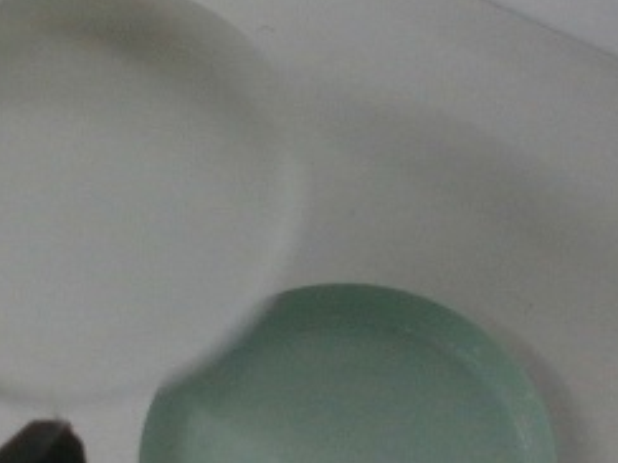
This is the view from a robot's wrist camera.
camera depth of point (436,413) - 20.8 in
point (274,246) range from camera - 18.2 in
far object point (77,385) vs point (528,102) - point (528,102)
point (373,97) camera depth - 26.6 in
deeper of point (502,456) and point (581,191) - point (581,191)
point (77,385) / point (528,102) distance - 13.8 in
